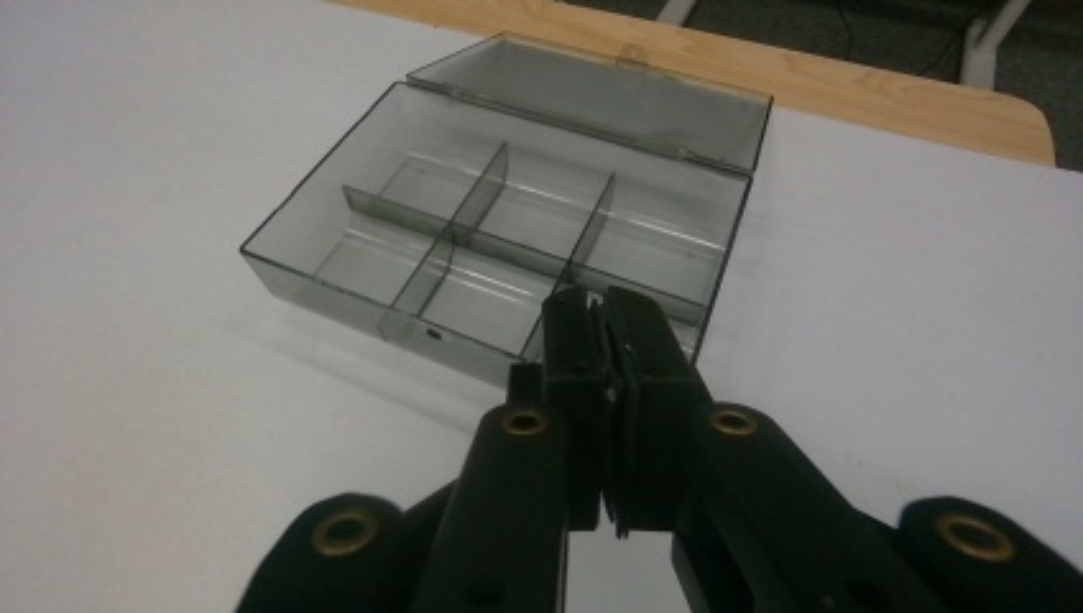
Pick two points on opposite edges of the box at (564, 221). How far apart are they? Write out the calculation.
Real size ≈ 19.2 cm
Edge pixels: (326, 157), (723, 265)
Size in pixels = √((723 - 326)² + (265 - 157)²) = 411 px
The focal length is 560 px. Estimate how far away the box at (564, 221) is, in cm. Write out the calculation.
Depth = focal length × real size / size in pixels = 560 × 19.2 / 411 = 26.2 cm
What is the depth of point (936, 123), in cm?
35.8
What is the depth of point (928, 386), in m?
0.233
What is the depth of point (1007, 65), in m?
1.340
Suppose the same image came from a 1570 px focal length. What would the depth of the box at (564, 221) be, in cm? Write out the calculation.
Depth = focal length × real size / size in pixels = 1570 × 19.2 / 411 = 73.3 cm
